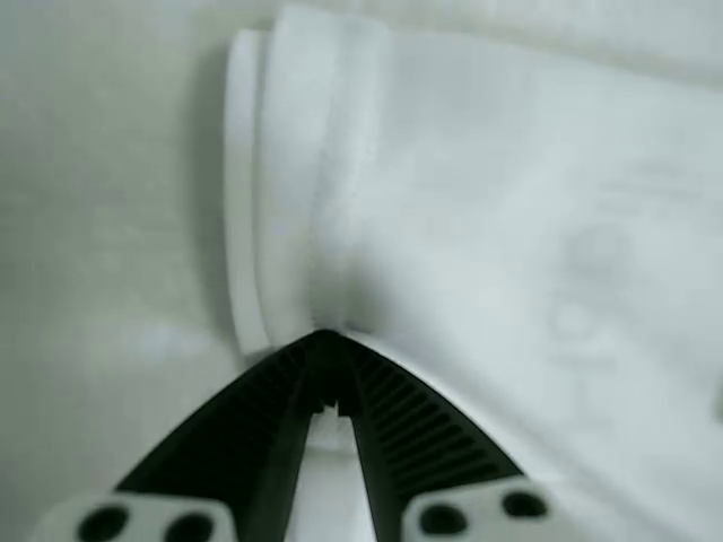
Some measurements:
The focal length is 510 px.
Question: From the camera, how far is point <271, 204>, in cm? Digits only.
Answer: 13.7

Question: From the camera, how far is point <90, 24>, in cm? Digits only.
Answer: 11.3

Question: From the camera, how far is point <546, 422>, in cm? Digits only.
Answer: 15.1

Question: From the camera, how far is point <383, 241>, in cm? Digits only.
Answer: 13.5

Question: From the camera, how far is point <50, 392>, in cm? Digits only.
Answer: 13.7

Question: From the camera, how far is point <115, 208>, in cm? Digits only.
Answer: 12.7

